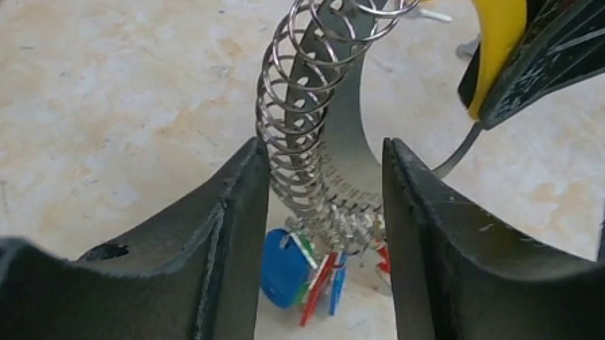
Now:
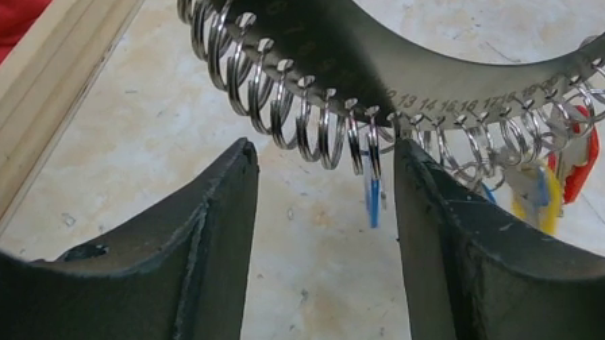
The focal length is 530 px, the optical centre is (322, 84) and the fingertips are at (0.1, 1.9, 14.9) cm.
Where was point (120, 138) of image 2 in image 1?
[17, 94]
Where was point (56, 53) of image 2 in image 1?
out of view
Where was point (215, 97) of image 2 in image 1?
[122, 66]
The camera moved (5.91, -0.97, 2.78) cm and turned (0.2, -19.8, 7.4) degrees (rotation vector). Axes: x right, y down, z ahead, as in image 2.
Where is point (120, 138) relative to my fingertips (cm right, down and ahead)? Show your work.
Same point in image 1: (17, 94)
Lens distortion: small
With the camera's turn undone = (17, 94) rotated by (-0.2, 19.8, -7.4) degrees = (230, 118)
Parallax in x = 230 − 120 = 110 px
Pixels from centre = 230 − 322 = -92 px
Depth = (focal length × move right − pixels from centre × move ahead) ÷ parallax = (530 × 5.91 − (-92) × 2.78) ÷ 110 = (3132.3 − (-255.76)) ÷ 110 = 3388.06 ÷ 110 = 30.8 cm
Right of the camera = (x − centre x) × depth ÷ focal length = (120 − 322) × 30.8 ÷ 530 = -11.7 cm
Down from the camera = (y − centre y) × depth ÷ focal length = (138 − 84) × 30.8 ÷ 530 = 3.1 cm
From the fingertips = (right, down, depth) − fingertips = (-11.7, 3.1, 30.8) − (0.1, 1.9, 14.9) = (-11.8, 1.2, 15.9) cm
Between the fingers? no
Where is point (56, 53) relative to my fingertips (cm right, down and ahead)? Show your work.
Same point in image 1: out of view, so can't triangulate
Estimated depth ≈ 30.3 cm
Right of the camera ≈ -15.4 cm
Down from the camera ≈ -1.8 cm
From the fingertips = (right, down, depth) − fingertips = (-15.4, -1.8, 30.3) − (0.1, 1.9, 14.9) = (-15.5, -3.7, 15.4) cm
Between the fingers? no
